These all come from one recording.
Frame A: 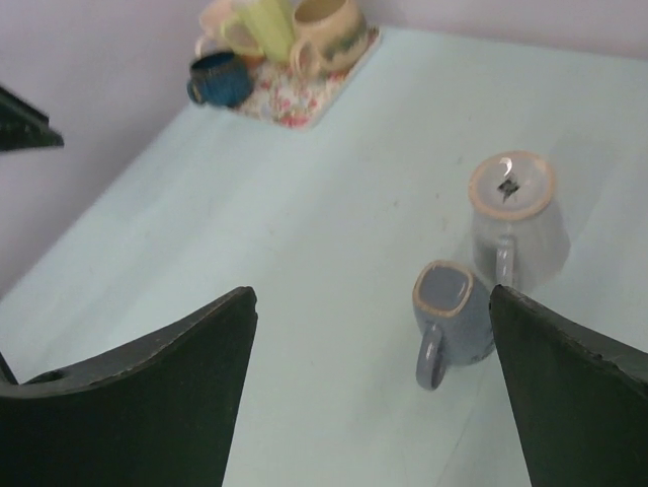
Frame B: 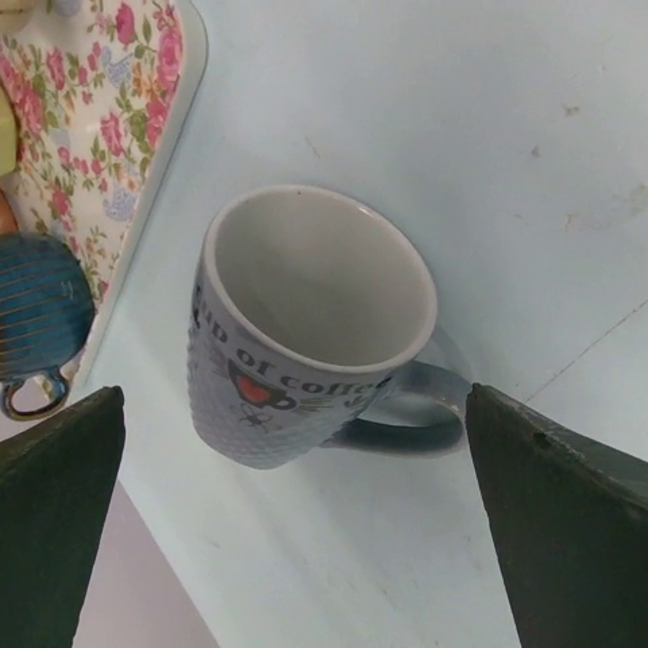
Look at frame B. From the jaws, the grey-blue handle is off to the right as seen in the photo.
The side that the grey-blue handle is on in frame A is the right.
